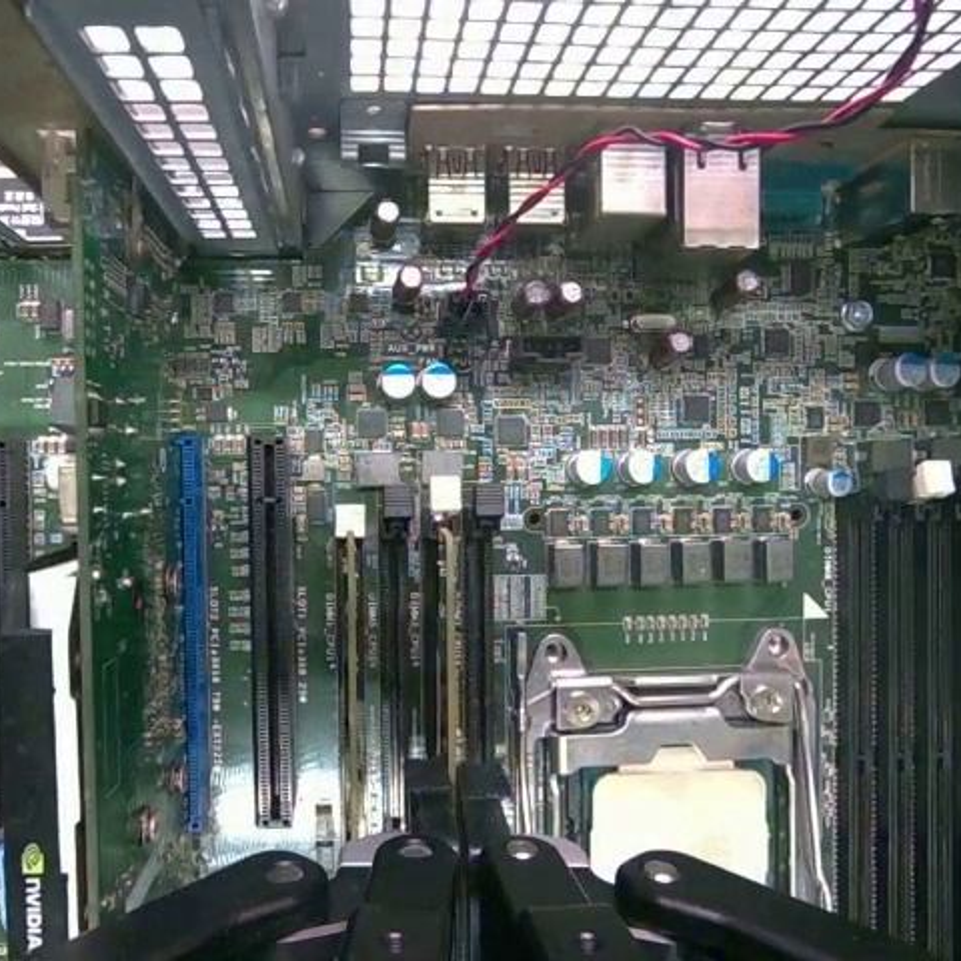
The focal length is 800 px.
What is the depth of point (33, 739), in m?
0.118
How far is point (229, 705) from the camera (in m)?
0.189
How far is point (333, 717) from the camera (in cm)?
19.0
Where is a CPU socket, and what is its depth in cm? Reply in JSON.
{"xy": [675, 801], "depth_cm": 18.8}
